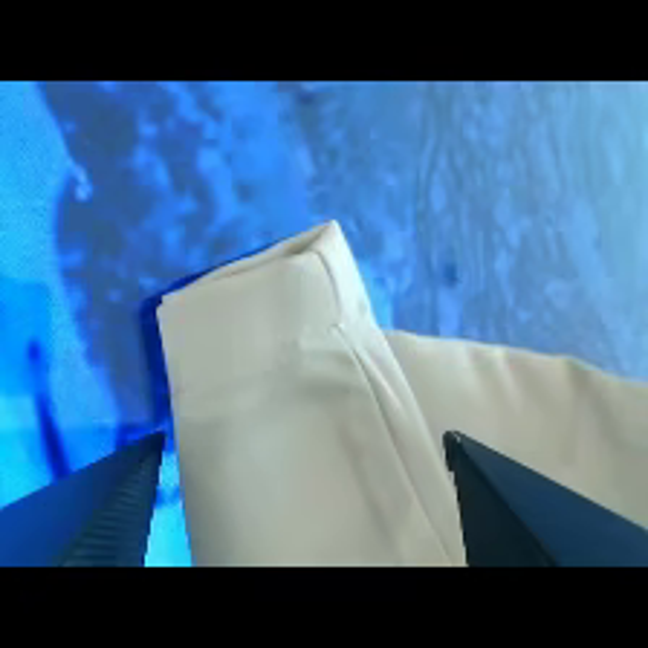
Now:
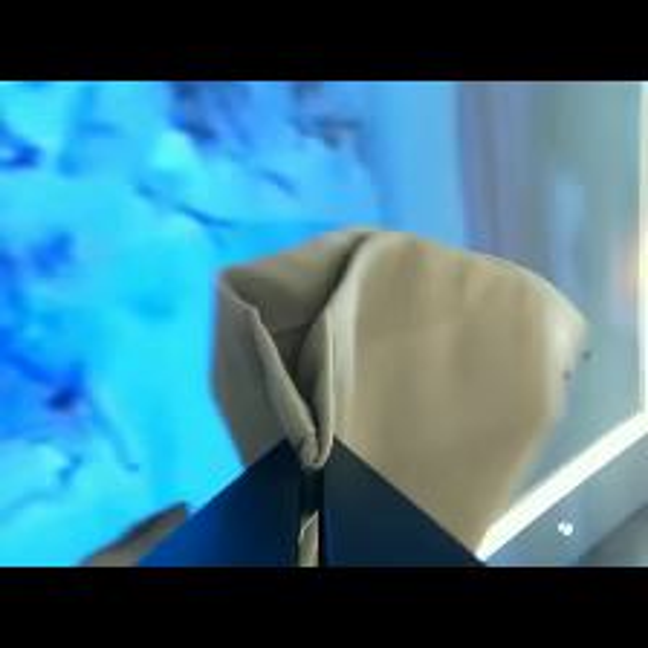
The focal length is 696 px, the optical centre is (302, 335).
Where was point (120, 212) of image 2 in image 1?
out of view
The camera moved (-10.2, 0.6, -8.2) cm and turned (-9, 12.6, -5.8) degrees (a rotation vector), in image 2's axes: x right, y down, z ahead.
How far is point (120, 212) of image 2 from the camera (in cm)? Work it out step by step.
Match in image 1: out of view, so can't triangulate
Estimated depth ~ 21.7 cm
